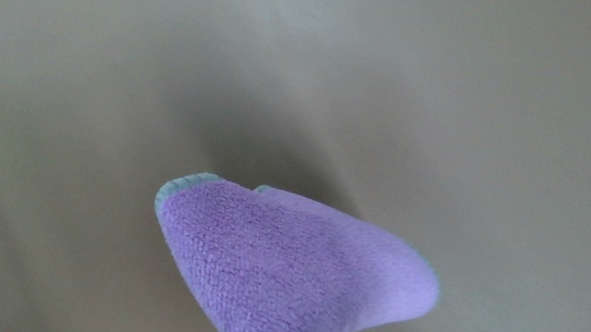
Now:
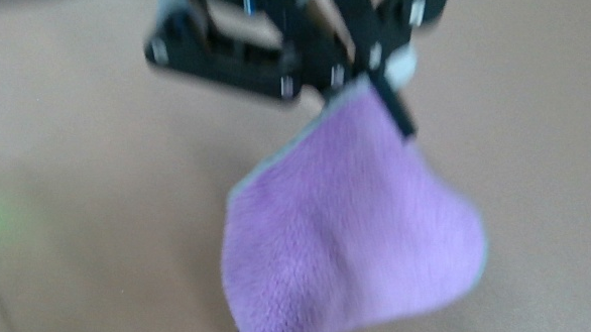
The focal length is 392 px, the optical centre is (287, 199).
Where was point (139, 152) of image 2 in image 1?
[82, 72]
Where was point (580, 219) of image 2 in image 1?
[486, 179]
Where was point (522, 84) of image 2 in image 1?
[456, 45]
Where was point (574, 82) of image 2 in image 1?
[502, 49]
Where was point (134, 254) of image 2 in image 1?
[67, 174]
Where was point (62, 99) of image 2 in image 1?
[6, 7]
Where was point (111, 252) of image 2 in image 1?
[44, 170]
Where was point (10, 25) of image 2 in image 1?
out of view
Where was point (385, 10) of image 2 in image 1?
moved
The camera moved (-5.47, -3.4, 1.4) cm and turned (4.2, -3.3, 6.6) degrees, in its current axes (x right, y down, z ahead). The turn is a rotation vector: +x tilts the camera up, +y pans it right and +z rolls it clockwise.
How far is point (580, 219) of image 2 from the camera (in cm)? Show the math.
Match in image 1: (486, 179)
Lens distortion: small
Without the rotation = (486, 179) rotated by (-4.2, 3.3, -6.6) degrees = (512, 183)
Parallax in x = 512 − 580 = -68 px
Pixels from centre = 512 − 287 = 225 px
Depth = (focal length × move right − pixels from centre × move ahead) ÷ parallax = (392 × (-5.47) − 225 × 1.4) ÷ (-68) = (-2144.24 − 315) ÷ (-68) = -2459.24 ÷ (-68) = 36.2 cm
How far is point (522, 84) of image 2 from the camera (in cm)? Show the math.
Match in image 1: (456, 45)
Lens distortion: small
Without the rotation = (456, 45) rotated by (-4.2, 3.3, -6.6) degrees = (461, 54)
Parallax in x = 461 − 522 = -61 px
Pixels from centre = 461 − 287 = 174 px
Depth = (focal length × move right − pixels from centre × move ahead) ÷ parallax = (392 × (-5.47) − 174 × 1.4) ÷ (-61) = (-2144.24 − 243.6) ÷ (-61) = -2387.84 ÷ (-61) = 39.1 cm
